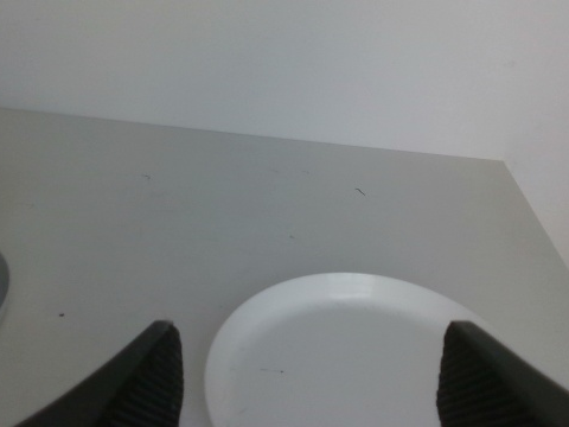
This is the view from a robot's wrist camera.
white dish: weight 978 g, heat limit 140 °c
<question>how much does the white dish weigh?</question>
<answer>978 g</answer>
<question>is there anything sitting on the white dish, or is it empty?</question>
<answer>it looks empty in the part that's in view.</answer>
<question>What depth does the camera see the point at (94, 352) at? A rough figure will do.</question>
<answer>Somewhere near 34 cm.</answer>
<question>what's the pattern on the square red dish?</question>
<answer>the dish is actually round and plain white, with no pattern to see.</answer>
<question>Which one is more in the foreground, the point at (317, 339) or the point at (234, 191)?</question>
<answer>That's the point at (317, 339).</answer>
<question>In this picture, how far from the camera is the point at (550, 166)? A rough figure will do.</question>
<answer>I'd estimate 66 cm.</answer>
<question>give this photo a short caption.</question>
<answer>white round dish between dark gripper fingers</answer>
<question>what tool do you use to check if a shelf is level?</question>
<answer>a spirit level</answer>
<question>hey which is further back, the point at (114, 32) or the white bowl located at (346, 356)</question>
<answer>The point at (114, 32), I'd say.</answer>
